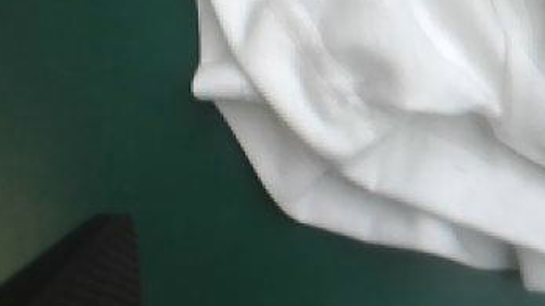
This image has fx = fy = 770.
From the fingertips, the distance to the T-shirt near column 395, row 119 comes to 0.120m.
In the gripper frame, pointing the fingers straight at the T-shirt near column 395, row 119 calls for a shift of 0.011m right and 0.028m down.
